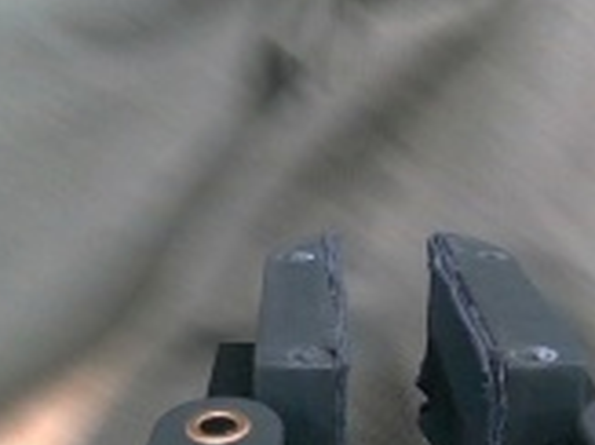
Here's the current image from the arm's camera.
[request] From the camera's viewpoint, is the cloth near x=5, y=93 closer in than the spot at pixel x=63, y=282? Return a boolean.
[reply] false
